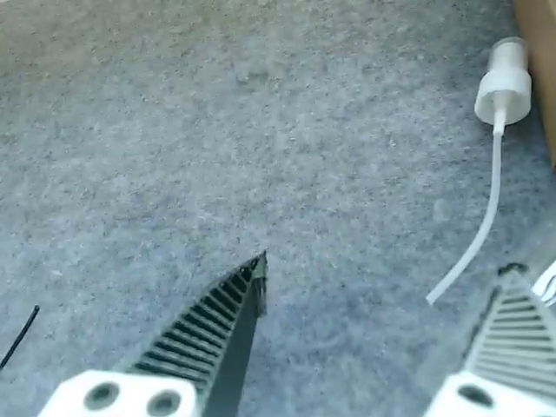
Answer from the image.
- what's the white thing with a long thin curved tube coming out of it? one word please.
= pump
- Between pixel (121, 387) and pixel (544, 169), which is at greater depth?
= pixel (544, 169)
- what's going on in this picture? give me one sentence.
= a gripper with two ribbed, pointed fingers is held over a grey felt-like surface, with a white spray pump and its thin tube lying at the upper right.
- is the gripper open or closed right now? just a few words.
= it's open
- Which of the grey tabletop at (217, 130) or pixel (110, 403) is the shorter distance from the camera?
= pixel (110, 403)
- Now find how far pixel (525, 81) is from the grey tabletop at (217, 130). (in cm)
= 16.3
